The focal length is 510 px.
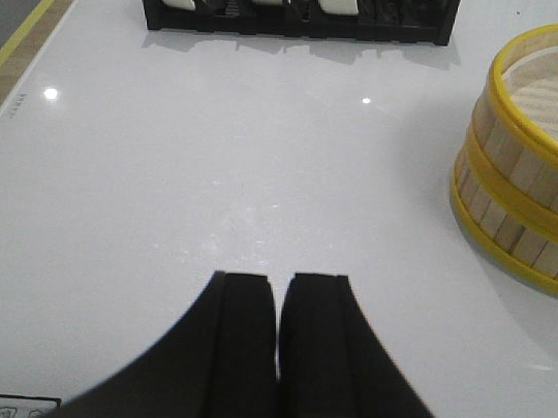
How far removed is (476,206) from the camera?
43.5cm

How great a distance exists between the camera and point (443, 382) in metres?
0.366

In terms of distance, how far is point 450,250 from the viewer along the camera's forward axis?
0.443m

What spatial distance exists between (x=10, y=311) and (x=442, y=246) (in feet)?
1.173

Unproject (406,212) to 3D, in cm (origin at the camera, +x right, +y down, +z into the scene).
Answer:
(11.9, 0.3, 47.2)

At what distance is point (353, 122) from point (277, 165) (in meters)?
0.110

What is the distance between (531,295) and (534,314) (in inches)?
0.68

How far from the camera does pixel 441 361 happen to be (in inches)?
14.81

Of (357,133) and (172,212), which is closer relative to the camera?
(172,212)

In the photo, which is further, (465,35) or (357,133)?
(465,35)

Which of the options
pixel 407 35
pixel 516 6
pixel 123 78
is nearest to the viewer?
pixel 123 78

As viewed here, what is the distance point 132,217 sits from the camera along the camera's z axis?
1.515ft

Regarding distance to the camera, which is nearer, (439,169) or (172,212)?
(172,212)

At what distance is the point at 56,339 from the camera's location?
1.258 ft

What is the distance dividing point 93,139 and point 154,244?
0.162 metres

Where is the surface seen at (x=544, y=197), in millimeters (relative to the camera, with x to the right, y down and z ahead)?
(191, -8, 368)

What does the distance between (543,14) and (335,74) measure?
0.342 meters

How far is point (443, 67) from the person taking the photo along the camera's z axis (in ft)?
2.072

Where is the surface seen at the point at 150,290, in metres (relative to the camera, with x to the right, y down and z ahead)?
(-0.104, 0.066, 0.412)

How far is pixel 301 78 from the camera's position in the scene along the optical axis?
2.004 feet

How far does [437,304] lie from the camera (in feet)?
1.336

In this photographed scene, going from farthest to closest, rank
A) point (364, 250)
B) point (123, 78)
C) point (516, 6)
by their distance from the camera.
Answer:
1. point (516, 6)
2. point (123, 78)
3. point (364, 250)

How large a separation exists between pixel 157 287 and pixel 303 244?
0.420ft
